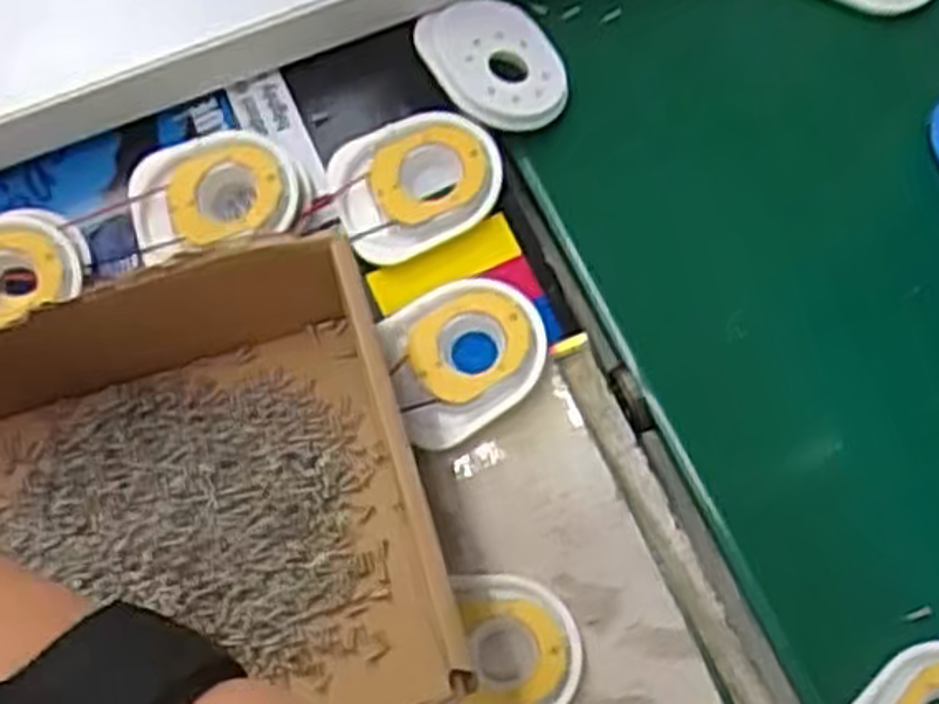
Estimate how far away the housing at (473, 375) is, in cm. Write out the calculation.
Edges: (395, 398), (544, 324)
True span ~ 5.4 cm
Span in pixels = sqrt((544 - 395)**2 + (398 - 324)**2) = 166 px
Focal length ~ 1120 px
Distance from the camera = focal length * true span / span in pixels = 1120 * 5.4 / 166 = 36.4 cm
